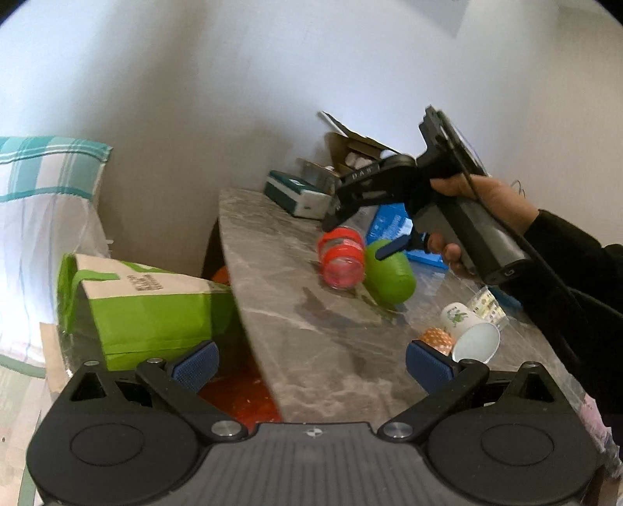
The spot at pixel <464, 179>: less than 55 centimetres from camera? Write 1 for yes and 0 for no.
1
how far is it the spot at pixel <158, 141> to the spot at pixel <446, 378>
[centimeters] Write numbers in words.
Sixty-eight centimetres
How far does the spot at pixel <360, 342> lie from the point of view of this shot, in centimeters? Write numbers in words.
Thirty-one centimetres
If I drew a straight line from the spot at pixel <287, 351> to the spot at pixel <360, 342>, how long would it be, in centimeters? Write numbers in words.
Nine centimetres
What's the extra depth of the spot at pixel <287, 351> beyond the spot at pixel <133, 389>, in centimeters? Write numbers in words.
Eighteen centimetres
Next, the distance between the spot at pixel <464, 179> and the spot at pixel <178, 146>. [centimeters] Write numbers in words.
Fifty-nine centimetres
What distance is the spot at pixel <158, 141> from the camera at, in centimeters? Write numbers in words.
Fifty-four centimetres
